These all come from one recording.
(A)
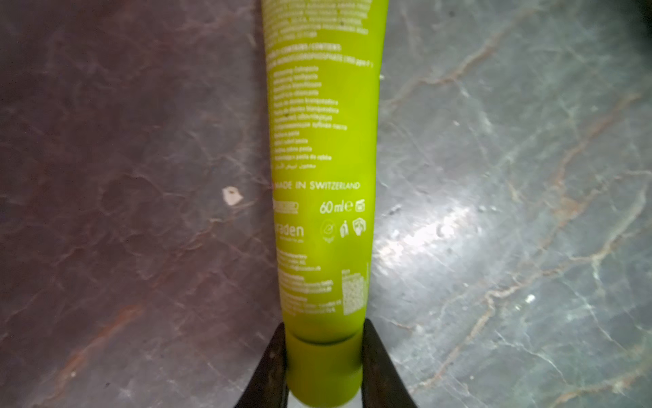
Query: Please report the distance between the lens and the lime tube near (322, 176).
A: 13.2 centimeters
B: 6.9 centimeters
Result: B
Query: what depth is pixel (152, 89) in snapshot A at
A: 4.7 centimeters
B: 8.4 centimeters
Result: B
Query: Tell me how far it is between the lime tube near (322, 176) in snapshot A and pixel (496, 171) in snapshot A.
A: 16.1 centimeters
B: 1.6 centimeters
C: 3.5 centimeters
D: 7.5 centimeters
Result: D
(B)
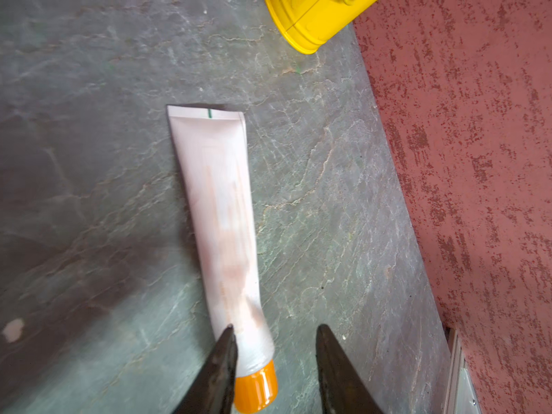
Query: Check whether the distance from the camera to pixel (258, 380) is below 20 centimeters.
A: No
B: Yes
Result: B
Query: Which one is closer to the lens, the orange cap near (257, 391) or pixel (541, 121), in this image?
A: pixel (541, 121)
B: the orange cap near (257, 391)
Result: B
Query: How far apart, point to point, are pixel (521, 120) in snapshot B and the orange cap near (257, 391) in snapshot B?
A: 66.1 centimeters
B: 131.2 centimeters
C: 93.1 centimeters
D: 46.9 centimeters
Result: D
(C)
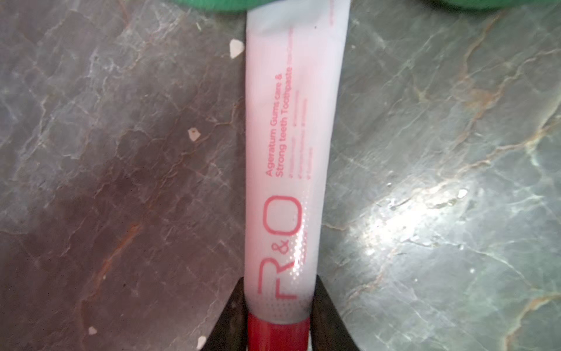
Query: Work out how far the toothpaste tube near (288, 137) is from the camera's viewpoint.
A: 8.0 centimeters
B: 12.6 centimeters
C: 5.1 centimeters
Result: A
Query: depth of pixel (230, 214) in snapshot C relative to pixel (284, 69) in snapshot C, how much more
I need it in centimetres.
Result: 2.4 centimeters
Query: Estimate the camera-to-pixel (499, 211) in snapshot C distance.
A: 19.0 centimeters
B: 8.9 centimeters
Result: B
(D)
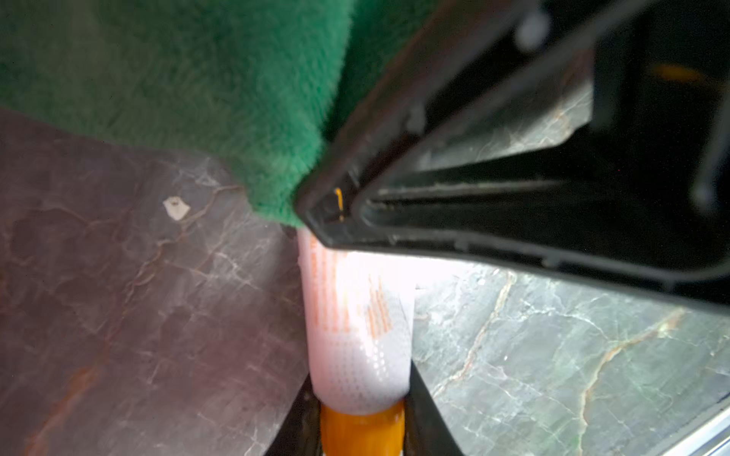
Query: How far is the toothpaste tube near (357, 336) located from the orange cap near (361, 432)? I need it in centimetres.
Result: 2.3 centimeters
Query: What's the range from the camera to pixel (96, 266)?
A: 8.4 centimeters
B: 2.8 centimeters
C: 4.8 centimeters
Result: A
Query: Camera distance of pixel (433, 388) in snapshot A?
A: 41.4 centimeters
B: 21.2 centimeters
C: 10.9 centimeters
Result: C
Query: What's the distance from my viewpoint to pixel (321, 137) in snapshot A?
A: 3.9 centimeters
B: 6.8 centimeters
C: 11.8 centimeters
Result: B
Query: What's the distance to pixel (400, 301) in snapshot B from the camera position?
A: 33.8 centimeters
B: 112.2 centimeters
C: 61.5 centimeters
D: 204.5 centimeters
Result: A
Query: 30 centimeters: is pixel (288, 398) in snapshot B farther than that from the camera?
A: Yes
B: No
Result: B
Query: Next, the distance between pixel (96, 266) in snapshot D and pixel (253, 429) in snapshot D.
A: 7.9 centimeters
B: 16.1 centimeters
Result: A
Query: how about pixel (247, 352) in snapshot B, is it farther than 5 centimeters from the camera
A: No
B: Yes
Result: B
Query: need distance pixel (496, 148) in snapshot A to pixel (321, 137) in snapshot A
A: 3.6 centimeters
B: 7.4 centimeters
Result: B
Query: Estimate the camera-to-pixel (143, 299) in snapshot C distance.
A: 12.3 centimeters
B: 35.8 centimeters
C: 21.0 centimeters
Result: A
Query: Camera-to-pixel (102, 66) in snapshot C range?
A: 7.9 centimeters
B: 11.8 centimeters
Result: B
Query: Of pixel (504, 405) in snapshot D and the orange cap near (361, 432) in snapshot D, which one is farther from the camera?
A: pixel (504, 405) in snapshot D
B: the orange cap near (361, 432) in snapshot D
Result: A
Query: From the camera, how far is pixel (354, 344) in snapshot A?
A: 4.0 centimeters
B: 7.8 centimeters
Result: B
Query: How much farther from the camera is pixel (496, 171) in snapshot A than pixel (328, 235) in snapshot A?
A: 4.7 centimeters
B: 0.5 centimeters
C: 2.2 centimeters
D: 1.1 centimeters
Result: C
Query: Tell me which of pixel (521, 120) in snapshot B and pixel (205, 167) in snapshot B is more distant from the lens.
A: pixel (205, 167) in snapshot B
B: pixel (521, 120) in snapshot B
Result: B
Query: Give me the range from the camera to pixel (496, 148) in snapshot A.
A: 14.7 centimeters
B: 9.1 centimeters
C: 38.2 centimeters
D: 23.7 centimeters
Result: B
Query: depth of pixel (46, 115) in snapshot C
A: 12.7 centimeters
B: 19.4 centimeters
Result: A
